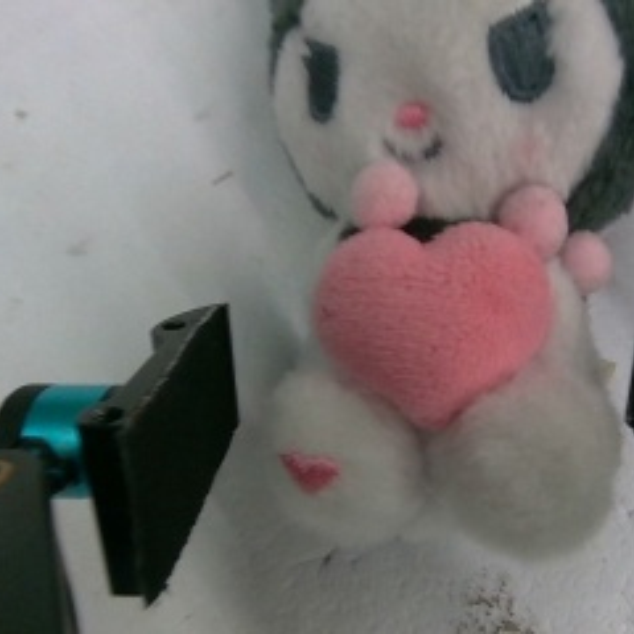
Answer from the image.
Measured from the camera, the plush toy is 0.07 m away.
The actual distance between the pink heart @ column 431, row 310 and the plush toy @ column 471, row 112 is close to 0.03 m.
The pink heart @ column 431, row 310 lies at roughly 0.07 m from the camera.
